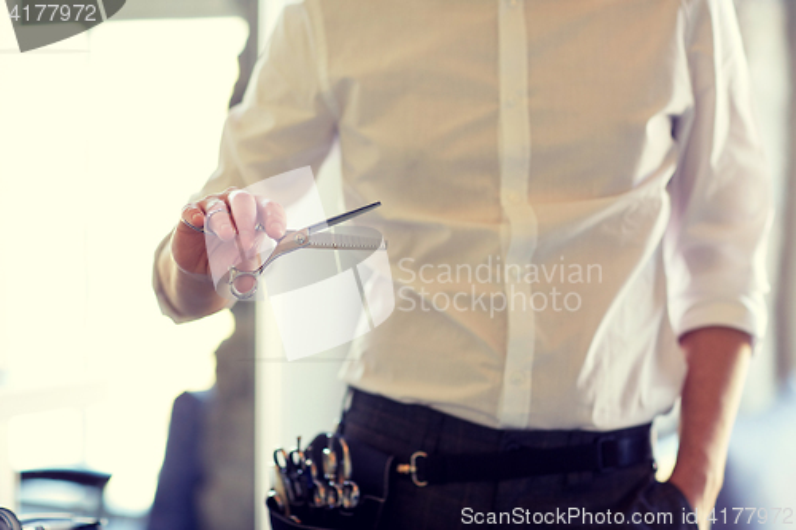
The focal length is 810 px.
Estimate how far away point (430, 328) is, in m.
0.98
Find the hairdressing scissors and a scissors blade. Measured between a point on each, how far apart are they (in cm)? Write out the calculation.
Hairdressing scissors: at (309, 242), depth ≈ 70.3 cm
Scissors blade: at (346, 242), depth ≈ 73.6 cm
Offset across the image ≈ 3.0 cm
Depth offset = 73.6 - 70.3 = 3.3 cm
Straight-line distance = √(offset across the image² + depth offset²) = √(3.0² + 3.3²) = 4.5 cm
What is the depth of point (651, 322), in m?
1.02
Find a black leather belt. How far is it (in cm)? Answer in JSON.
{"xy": [529, 462], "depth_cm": 92.8}
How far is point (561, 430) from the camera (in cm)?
95.3
